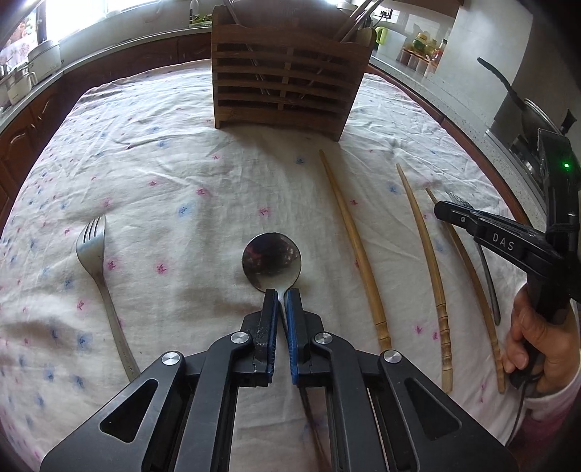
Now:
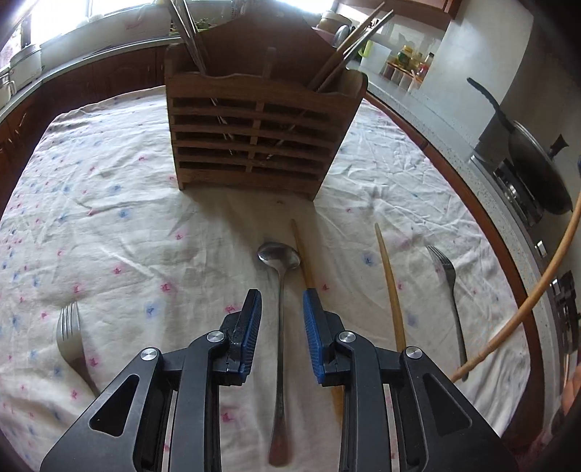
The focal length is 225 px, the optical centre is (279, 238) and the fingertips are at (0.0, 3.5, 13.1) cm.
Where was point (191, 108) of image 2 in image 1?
[231, 52]
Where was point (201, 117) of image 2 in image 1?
[240, 60]
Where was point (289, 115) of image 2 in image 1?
[315, 59]
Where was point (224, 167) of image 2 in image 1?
[258, 105]
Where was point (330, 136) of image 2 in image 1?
[350, 78]
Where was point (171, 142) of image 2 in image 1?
[213, 85]
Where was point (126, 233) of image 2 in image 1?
[164, 156]
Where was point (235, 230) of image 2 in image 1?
[269, 154]
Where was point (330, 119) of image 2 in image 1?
[349, 63]
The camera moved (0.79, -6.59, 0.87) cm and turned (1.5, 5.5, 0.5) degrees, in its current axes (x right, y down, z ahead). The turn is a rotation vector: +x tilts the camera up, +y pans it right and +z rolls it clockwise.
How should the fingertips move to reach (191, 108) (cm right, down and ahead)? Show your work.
Match in image 1: (231, 52)
Lens distortion: too large to triangulate
Depth by eye: about 13.7 cm
Right of the camera: about -6.5 cm
Down from the camera: about -9.6 cm
From the fingertips = (right, down, depth) - fingertips = (-6.5, -9.6, 13.7) - (0.0, 3.5, 13.1) = (-6.5, -13.1, 0.6) cm
Between the fingers? no
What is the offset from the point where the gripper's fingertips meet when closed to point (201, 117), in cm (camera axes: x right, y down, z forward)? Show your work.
Match in image 1: (240, 60)
Lens distortion: too large to triangulate
Depth by eye: about 15.0 cm
Right of the camera: about -6.1 cm
Down from the camera: about -9.5 cm
From the fingertips = (right, down, depth) - fingertips = (-6.1, -9.5, 15.0) - (0.0, 3.5, 13.1) = (-6.1, -13.0, 1.9) cm
Between the fingers? no
